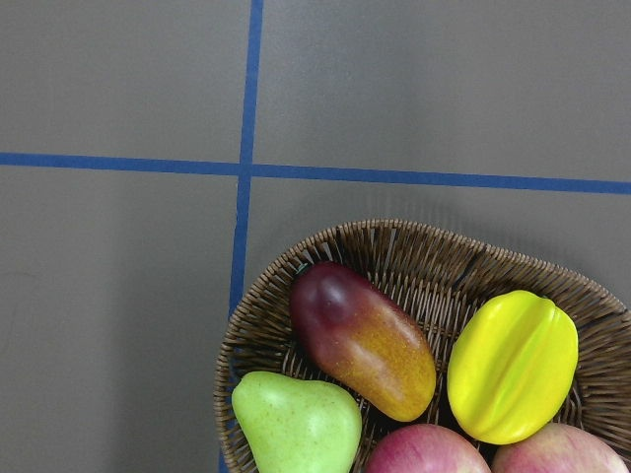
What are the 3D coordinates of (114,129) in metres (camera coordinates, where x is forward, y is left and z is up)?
(0.361, 0.160, 0.084)

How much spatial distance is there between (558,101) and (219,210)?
0.946ft

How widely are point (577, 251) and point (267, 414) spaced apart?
26.8 centimetres

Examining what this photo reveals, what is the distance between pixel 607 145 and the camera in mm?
368

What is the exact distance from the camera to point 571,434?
27.5 cm

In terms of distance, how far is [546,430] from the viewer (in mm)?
280

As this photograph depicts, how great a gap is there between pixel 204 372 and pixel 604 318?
29.1 cm

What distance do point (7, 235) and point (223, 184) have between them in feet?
0.562

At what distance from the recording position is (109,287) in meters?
0.351

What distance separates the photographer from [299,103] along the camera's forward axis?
1.200ft

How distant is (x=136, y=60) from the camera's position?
14.41 inches

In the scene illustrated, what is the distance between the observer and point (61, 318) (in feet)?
1.141

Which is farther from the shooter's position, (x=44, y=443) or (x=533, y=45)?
(x=533, y=45)

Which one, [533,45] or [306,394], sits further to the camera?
[533,45]

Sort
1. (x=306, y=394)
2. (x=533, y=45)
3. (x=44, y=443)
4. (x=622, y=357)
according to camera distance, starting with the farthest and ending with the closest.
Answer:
(x=533, y=45) > (x=44, y=443) > (x=622, y=357) > (x=306, y=394)

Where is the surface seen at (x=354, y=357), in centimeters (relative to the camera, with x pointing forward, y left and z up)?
(28.9, -2.5, -7.8)

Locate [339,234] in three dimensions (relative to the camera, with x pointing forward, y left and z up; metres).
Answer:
(0.318, -0.017, 0.001)

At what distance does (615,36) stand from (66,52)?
0.451 m

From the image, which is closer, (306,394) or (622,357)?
(306,394)

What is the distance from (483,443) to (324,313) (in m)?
0.137

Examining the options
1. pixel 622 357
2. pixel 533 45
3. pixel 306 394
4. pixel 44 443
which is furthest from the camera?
pixel 533 45

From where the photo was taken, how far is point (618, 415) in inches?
12.07

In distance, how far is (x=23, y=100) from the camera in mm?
361
